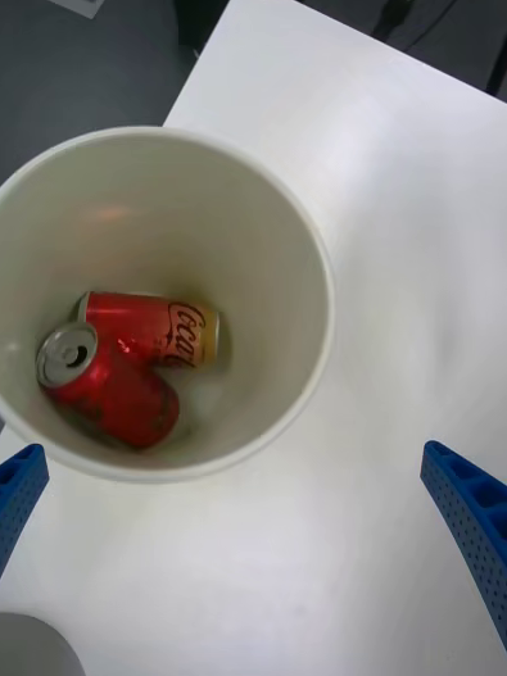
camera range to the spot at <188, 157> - 0.324 m
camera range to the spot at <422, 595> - 0.506 m
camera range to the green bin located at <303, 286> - 0.336 m
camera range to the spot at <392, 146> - 0.657 m
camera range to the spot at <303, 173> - 0.611 m
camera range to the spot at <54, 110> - 1.398 m
